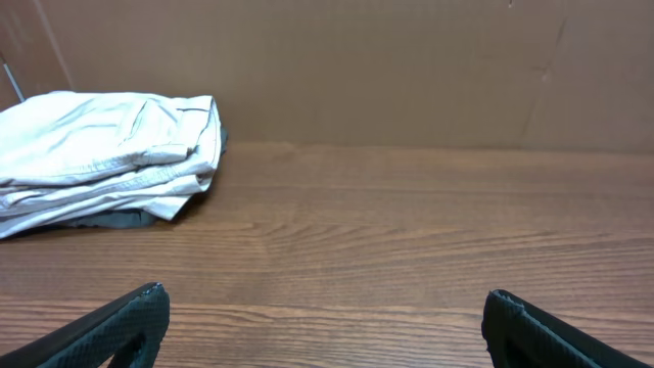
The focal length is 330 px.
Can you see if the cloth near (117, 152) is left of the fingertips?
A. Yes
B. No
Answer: A
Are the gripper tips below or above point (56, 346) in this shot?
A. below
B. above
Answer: B
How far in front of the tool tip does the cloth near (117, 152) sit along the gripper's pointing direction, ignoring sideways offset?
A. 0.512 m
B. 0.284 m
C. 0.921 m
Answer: B
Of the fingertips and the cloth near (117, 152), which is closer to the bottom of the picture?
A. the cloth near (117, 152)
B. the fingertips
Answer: B
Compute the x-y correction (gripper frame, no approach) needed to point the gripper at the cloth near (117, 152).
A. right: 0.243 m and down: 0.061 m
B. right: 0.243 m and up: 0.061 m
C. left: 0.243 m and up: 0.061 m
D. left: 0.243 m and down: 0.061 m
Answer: D
